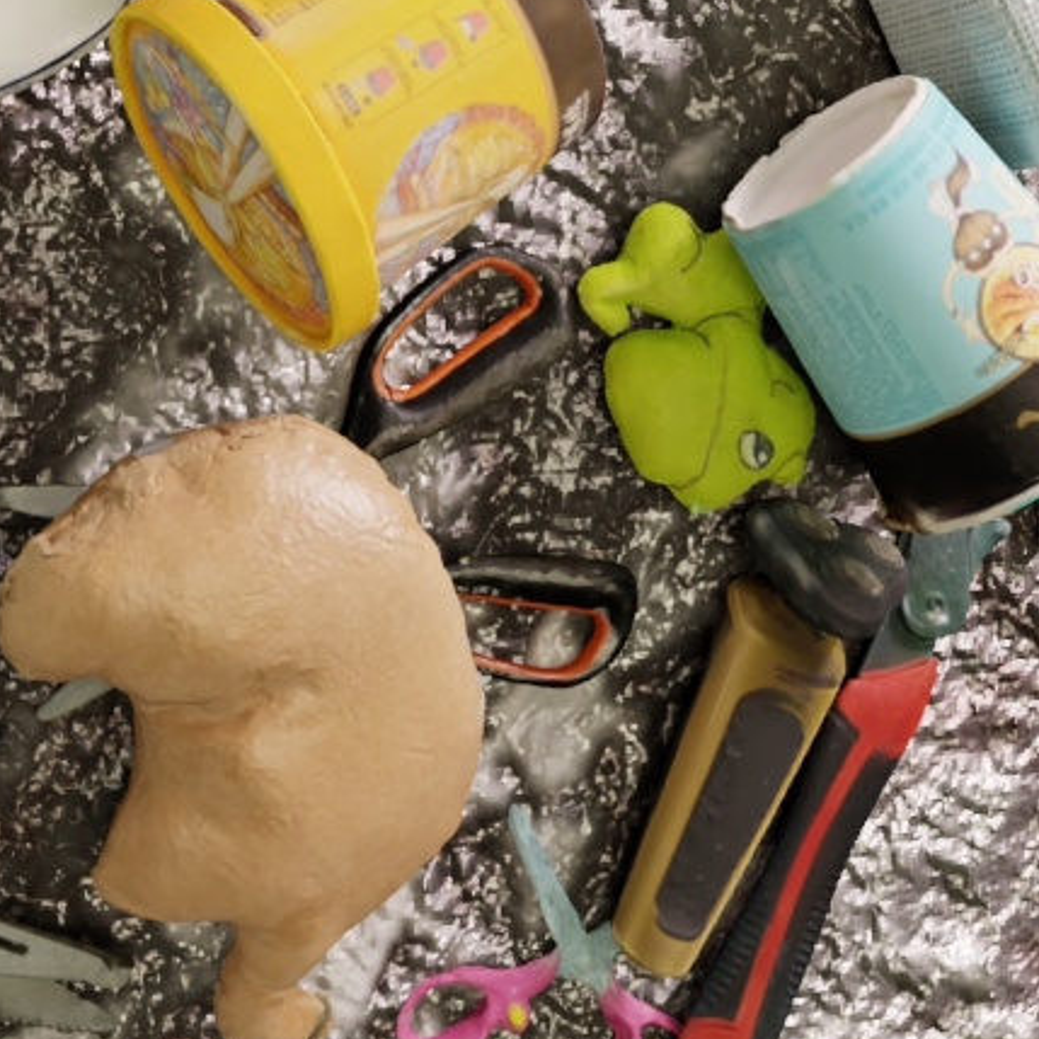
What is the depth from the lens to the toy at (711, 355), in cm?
75.1
